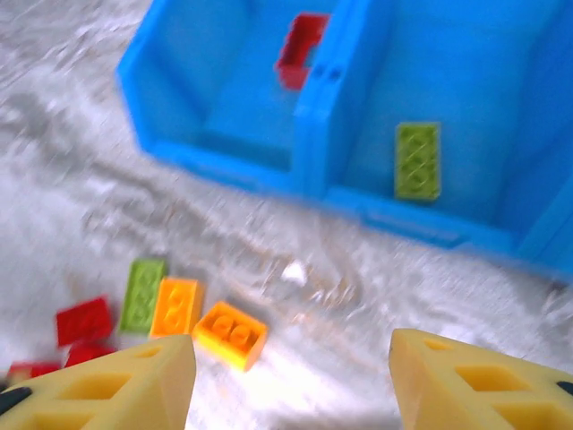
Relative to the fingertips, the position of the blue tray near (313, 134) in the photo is higher.
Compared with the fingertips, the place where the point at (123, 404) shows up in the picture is lower.
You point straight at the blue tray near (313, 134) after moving 1.6 centimetres right and 2.4 centimetres up.
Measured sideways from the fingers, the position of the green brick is 10.4 centimetres right.
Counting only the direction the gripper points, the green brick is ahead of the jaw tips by 20.2 centimetres.
